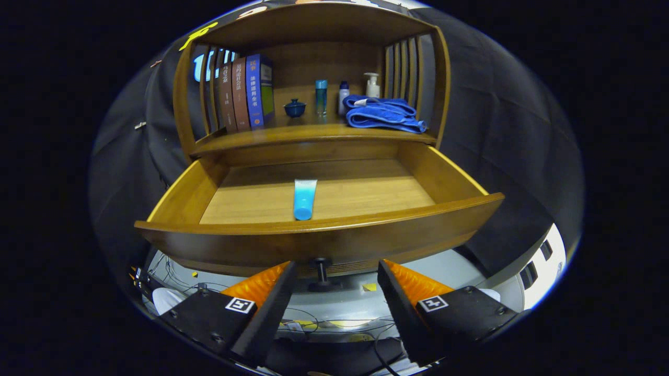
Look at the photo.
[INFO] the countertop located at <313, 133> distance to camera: 31 cm
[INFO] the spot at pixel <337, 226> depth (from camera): 13 cm
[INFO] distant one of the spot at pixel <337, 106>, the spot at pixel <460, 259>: The spot at pixel <460, 259>
